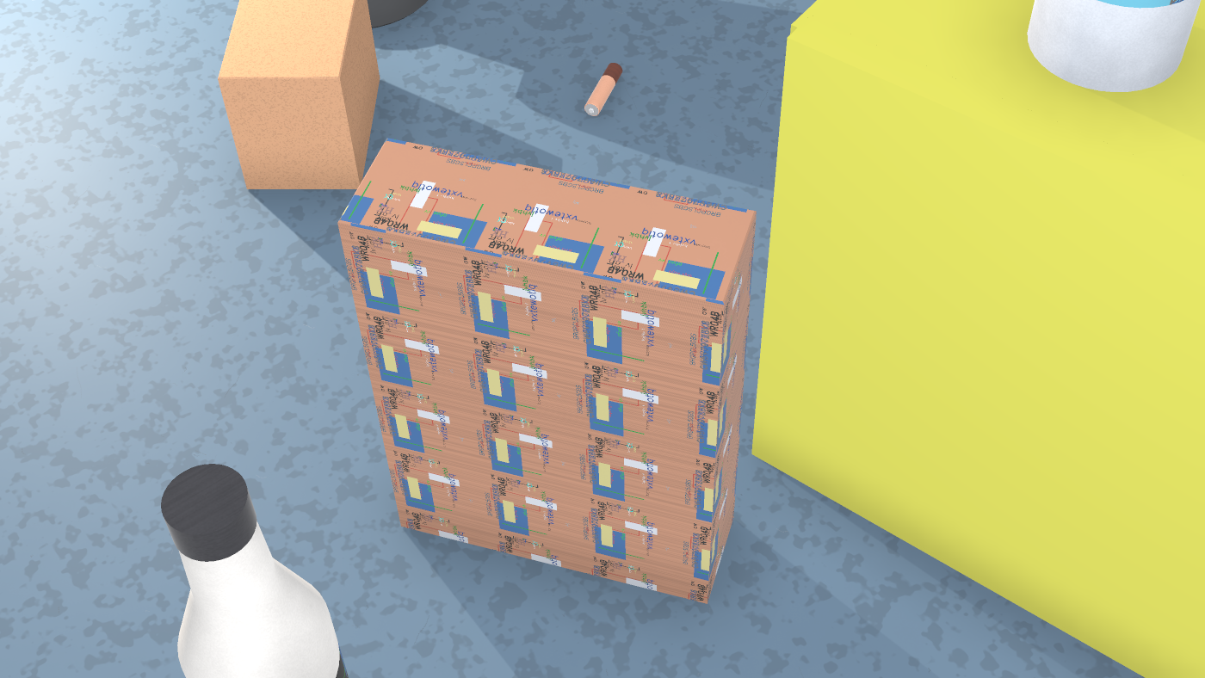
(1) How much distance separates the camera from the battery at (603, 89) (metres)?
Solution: 1.024
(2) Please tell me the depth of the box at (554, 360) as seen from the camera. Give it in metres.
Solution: 0.673
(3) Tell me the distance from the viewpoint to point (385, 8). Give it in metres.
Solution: 1.074
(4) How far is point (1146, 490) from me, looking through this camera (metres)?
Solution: 0.668
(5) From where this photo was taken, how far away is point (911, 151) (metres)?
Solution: 0.628
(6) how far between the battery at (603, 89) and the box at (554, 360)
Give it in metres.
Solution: 0.392
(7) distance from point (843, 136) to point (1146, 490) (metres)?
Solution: 0.199
